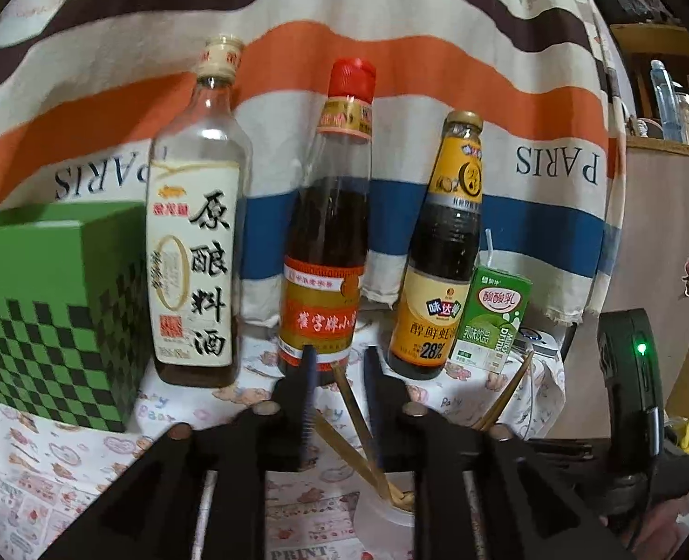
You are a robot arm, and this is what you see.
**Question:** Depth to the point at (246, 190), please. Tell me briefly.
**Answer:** The depth of the point at (246, 190) is 0.186m.

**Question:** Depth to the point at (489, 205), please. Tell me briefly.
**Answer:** The depth of the point at (489, 205) is 0.276m.

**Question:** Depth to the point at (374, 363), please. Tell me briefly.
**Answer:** The depth of the point at (374, 363) is 0.107m.

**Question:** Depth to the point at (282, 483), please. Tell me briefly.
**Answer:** The depth of the point at (282, 483) is 0.209m.

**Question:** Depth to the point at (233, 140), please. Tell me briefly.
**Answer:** The depth of the point at (233, 140) is 0.152m.

